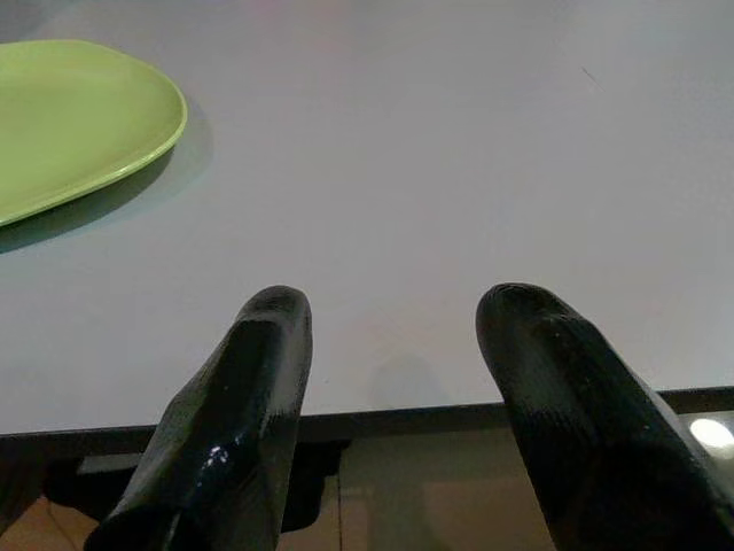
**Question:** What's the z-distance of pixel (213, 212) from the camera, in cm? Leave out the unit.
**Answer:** 21.7

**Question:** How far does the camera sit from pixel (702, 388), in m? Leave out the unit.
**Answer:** 0.153

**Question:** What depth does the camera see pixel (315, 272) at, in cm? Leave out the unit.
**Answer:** 19.1

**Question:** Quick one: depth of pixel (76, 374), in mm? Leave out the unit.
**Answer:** 156

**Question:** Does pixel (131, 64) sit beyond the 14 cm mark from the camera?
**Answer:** Yes

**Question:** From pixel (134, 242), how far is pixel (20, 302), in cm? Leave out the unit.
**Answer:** 4.7

